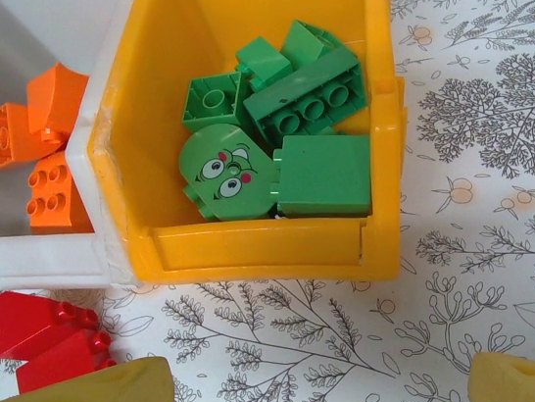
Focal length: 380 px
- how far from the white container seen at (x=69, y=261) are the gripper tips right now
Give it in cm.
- ~14.8 cm
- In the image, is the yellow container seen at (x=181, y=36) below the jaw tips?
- no
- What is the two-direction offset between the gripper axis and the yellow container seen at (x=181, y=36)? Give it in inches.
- 2.9 in to the left, 3.1 in up
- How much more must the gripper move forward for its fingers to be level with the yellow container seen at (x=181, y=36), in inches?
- ~6.5 in
